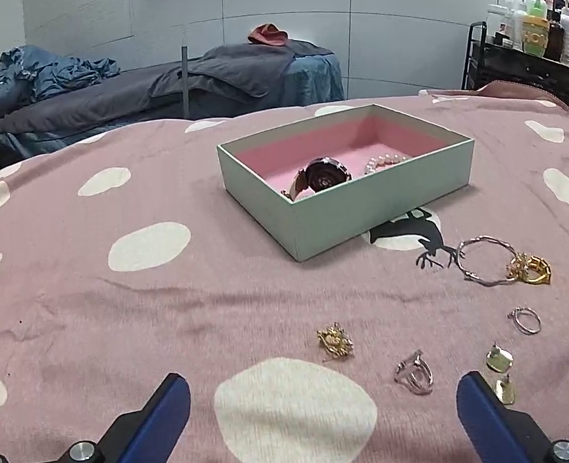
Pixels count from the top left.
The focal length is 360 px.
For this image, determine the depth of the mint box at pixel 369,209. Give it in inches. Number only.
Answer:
10.5
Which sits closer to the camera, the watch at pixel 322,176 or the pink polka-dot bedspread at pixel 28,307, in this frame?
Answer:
pink polka-dot bedspread
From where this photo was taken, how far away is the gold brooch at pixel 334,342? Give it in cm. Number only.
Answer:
18.2
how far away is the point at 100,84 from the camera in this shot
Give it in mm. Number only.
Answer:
1371
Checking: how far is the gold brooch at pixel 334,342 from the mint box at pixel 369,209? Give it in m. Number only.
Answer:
0.120
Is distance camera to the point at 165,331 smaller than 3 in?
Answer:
No.
